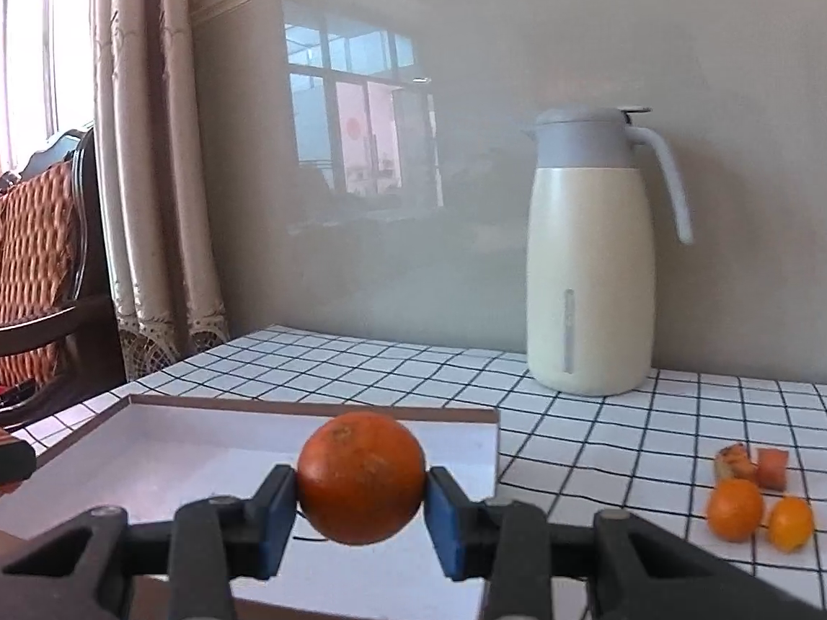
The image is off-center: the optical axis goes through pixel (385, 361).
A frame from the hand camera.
Q1. pos of the cream thermos jug relative to cam, x right, y down, z forward, in inches
A1. [8.1, -3.9, 17.8]

